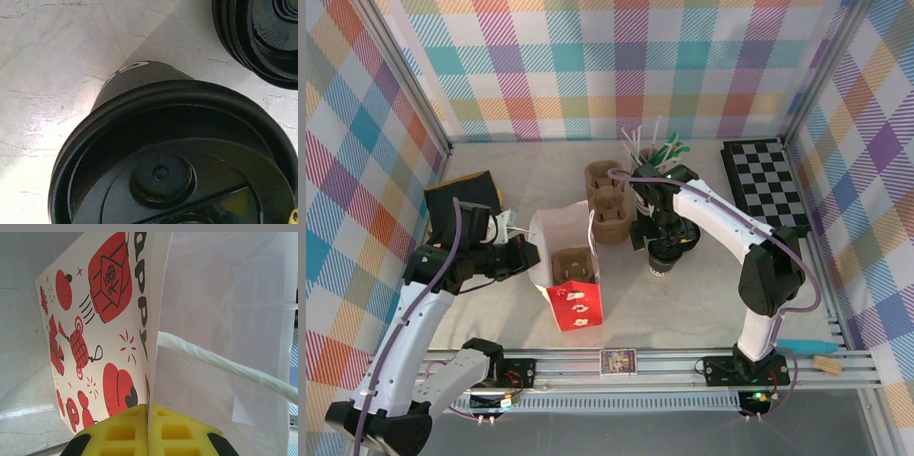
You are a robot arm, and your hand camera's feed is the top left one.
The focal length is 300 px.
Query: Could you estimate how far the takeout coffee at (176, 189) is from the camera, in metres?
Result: 0.096
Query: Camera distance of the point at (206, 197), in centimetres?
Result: 9.5
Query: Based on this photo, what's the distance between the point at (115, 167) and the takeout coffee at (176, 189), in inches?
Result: 0.9
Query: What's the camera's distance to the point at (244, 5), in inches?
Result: 5.4
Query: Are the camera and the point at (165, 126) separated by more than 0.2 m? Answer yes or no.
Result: No
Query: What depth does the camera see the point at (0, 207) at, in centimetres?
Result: 23.4
